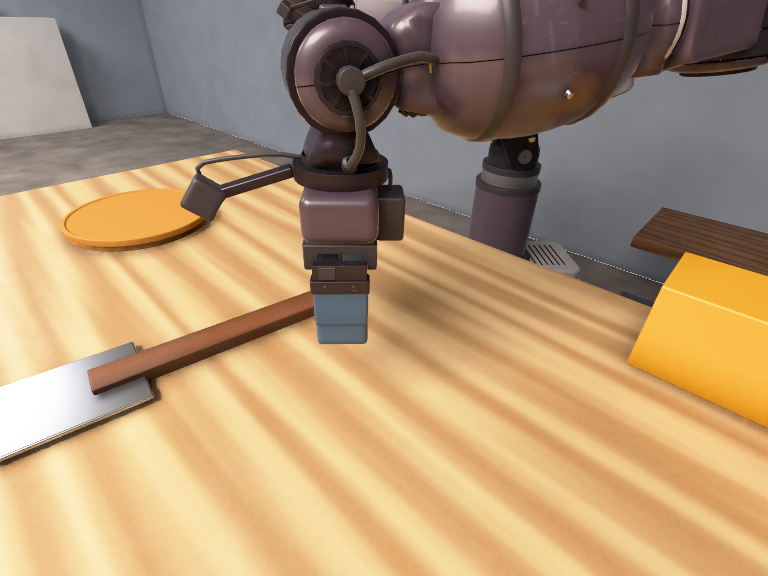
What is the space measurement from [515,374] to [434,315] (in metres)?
0.111

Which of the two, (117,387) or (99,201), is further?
(99,201)

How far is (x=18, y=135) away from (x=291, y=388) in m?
5.662

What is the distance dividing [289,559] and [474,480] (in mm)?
133

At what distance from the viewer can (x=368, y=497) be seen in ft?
0.933

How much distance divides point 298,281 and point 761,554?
459 mm

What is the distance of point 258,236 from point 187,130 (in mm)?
4945

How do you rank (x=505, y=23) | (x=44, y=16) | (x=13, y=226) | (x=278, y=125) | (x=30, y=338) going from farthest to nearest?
(x=44, y=16)
(x=278, y=125)
(x=13, y=226)
(x=30, y=338)
(x=505, y=23)

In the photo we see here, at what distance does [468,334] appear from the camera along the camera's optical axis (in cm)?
43.4

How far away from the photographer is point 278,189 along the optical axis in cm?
77.6

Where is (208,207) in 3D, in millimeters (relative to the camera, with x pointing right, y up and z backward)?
(-122, 56, -289)

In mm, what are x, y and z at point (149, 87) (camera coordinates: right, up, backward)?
(-2984, 2552, -5282)

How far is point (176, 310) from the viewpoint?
0.455 meters

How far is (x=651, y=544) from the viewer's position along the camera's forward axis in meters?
0.264

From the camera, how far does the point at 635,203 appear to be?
2161 millimetres

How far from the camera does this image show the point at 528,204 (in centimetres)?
102.5

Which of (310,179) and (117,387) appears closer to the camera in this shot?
(310,179)

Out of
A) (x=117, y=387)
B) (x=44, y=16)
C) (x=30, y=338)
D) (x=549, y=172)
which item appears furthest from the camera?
(x=44, y=16)

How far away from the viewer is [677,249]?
1411 mm

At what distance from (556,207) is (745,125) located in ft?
2.914

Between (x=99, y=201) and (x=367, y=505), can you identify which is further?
(x=99, y=201)

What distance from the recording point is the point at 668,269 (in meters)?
2.175

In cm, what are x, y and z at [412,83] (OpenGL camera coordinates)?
(1.8, 13.0, -26.3)
